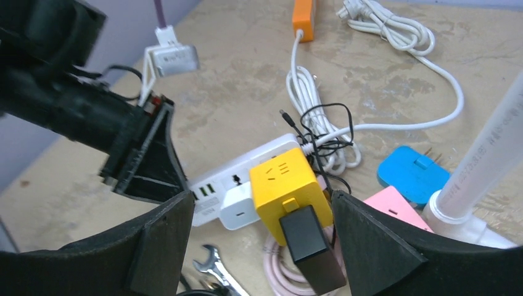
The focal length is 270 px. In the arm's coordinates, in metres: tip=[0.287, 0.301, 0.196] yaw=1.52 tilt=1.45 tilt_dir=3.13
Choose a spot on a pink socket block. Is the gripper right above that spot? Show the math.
Pink socket block: at (387, 200)
Where the gripper would land: (293, 244)
Error right in the picture: about 0.084 m
Error up in the picture: about 0.041 m
Picture right, in the arm's axes = (cos(yaw), sin(yaw)) = (cos(1.52), sin(1.52)) = (0.051, 0.999)
Picture up, in the arm's axes = (-sin(yaw), cos(yaw)) = (-0.999, 0.051)
Move = error right * picture right + error up * picture up = 0.084 * (0.051, 0.999) + 0.041 * (-0.999, 0.051) = (-0.037, 0.086) m
New position = tip + move = (0.287, 0.301) + (-0.037, 0.086) = (0.250, 0.387) m
Distance to move = sqrt((-0.037)^2 + 0.086^2) = 0.094 m
Lined up (within 0.02 m)? 0.094 >= 0.02, so no
